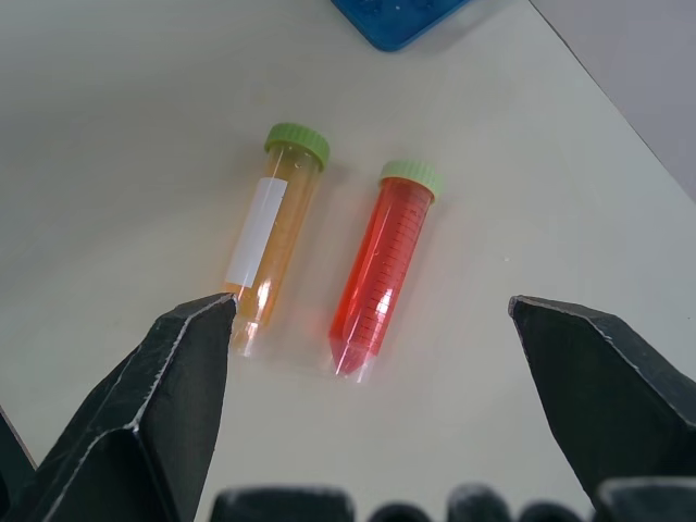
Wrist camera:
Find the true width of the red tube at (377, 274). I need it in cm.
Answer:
~2.8 centimeters
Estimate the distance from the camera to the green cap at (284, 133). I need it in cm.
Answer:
~22.0 centimeters
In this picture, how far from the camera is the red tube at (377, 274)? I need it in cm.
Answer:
~22.1 centimeters
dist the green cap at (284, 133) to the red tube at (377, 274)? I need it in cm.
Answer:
~8.8 centimeters
